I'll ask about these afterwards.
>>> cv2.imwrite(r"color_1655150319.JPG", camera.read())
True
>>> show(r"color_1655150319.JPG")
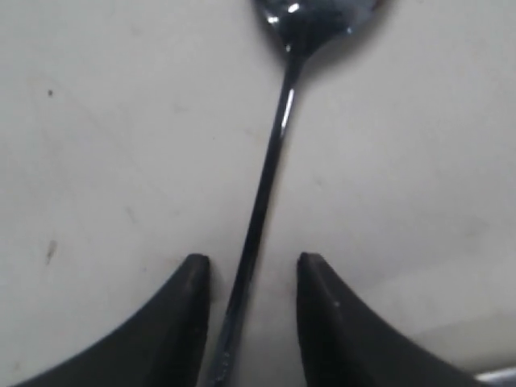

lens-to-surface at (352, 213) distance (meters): 0.114
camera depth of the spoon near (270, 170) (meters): 0.110
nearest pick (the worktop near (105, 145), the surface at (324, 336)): surface at (324, 336)
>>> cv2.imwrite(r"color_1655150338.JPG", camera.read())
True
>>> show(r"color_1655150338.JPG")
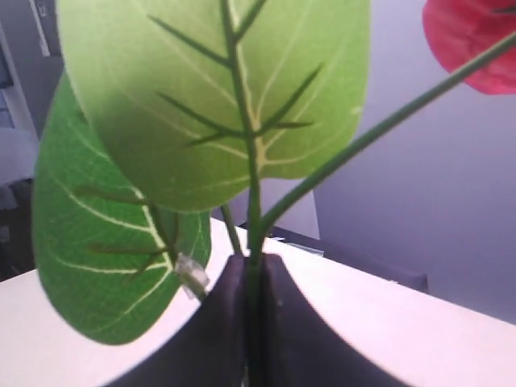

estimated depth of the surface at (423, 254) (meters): 0.725
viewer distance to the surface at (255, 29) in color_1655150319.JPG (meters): 0.101
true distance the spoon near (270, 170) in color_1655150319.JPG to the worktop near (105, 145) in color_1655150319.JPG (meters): 0.047
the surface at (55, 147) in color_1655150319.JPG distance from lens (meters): 0.114
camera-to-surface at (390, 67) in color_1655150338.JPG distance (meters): 0.675
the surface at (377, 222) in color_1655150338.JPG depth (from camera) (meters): 0.779
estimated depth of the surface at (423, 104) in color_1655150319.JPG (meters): 0.105
